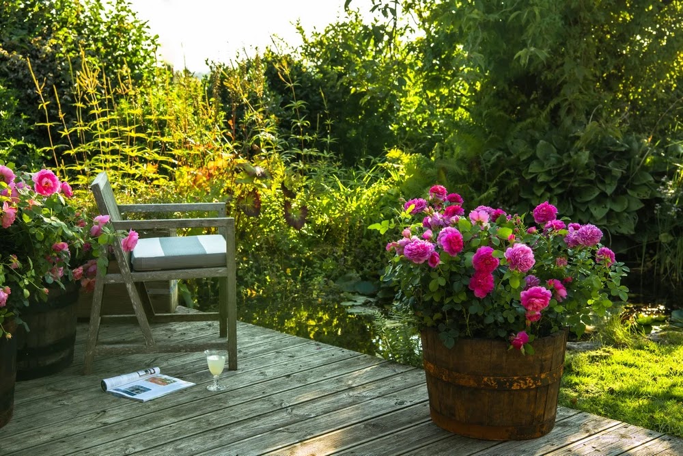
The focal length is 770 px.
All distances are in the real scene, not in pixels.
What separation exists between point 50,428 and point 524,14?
4.29m

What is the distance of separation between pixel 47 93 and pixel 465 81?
149 inches

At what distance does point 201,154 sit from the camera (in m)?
6.00

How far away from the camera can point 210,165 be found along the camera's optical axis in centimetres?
572

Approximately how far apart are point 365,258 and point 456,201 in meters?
2.82

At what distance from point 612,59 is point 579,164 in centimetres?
126

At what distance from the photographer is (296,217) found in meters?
5.64

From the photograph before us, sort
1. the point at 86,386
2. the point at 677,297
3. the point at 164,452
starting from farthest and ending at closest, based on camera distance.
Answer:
the point at 677,297
the point at 86,386
the point at 164,452

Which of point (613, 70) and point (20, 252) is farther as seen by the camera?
point (613, 70)

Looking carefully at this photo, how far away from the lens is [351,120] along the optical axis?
27.9ft

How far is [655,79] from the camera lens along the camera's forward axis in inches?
268

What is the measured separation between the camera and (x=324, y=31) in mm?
8305

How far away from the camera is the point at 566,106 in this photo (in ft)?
21.0

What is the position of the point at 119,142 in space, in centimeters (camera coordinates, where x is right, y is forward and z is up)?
(-190, 655, 73)

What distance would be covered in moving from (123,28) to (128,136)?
248 cm

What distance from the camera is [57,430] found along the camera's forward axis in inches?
114

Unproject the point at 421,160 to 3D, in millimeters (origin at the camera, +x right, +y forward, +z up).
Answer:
(652, 6285, 554)

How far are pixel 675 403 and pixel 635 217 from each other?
311cm

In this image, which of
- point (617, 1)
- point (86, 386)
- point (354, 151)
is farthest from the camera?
point (354, 151)

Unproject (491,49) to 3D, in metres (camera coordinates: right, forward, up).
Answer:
(1.22, 6.23, 1.45)

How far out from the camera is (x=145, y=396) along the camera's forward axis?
3.24 m

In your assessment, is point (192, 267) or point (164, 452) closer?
point (164, 452)

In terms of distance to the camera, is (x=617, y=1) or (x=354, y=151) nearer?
(x=617, y=1)
